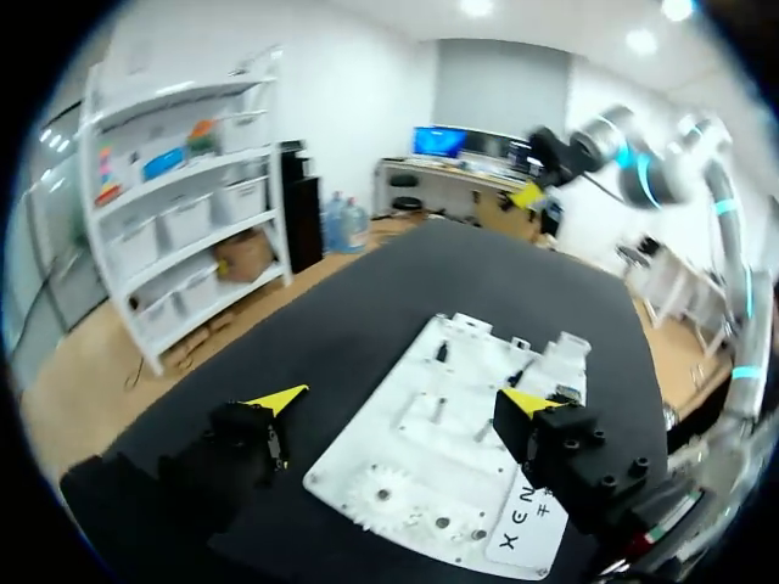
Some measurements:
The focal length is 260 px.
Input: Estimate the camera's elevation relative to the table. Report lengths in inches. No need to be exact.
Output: approx. 10 inches
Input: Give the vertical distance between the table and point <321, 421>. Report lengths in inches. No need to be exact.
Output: approx. 0 inches
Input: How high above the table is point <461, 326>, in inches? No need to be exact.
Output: approx. 1 inch
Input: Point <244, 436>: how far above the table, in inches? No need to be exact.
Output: approx. 7 inches
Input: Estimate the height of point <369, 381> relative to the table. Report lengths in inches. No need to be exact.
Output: approx. 0 inches
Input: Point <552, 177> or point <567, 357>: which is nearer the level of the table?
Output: point <567, 357>
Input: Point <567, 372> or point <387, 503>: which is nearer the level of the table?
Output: point <567, 372>
